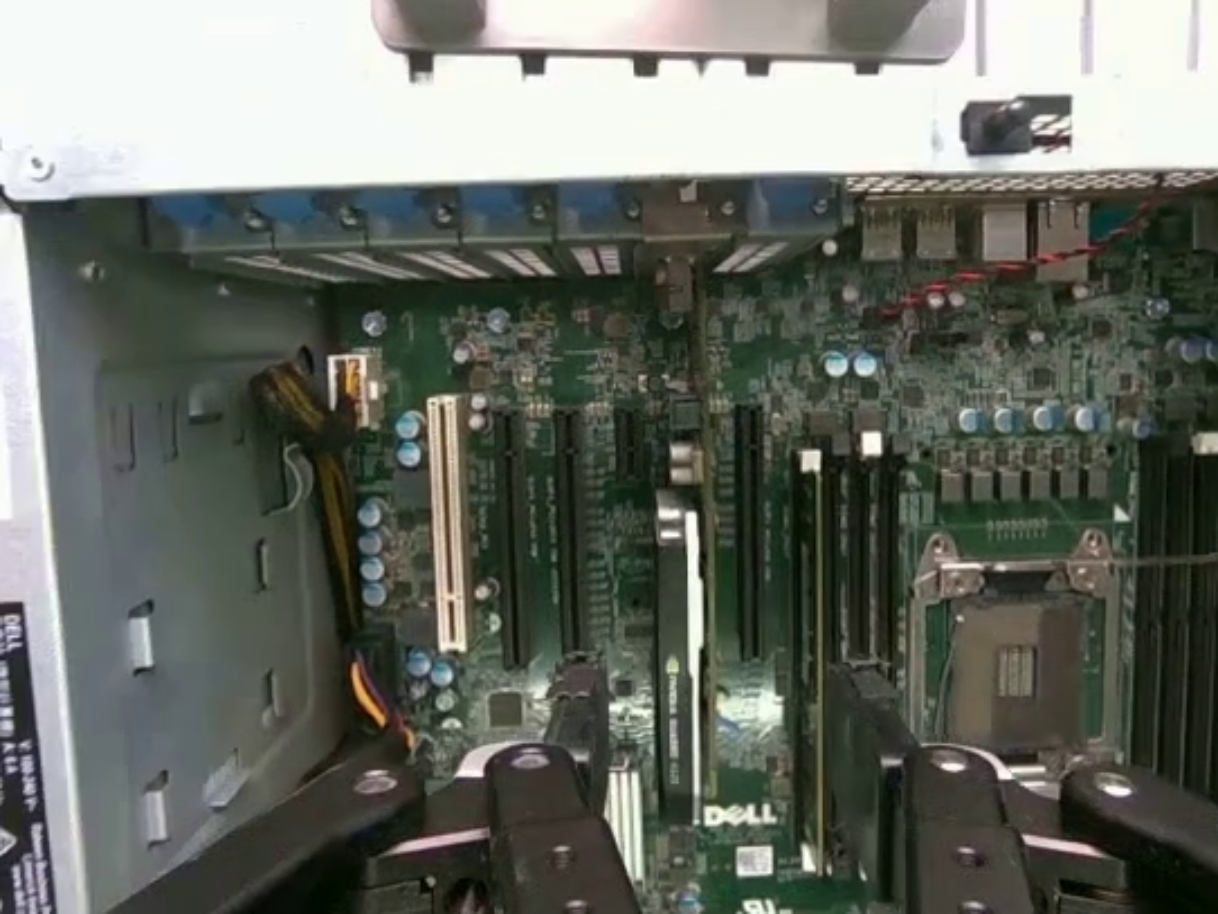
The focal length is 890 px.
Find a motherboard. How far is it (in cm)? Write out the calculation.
Location: (632, 468)
Edge pixels: (380, 635), (1142, 519)
Apparent span = √((1142 − 380)² + (635 − 519)²) = 771 px
Physical span ≈ 27.0 cm
Depth = focal length × physical span ÷ apparent span = 890 × 27.0 ÷ 771 = 31.2 cm
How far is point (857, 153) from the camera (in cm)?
15.2
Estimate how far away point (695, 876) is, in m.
0.319
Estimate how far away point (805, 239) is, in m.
0.200
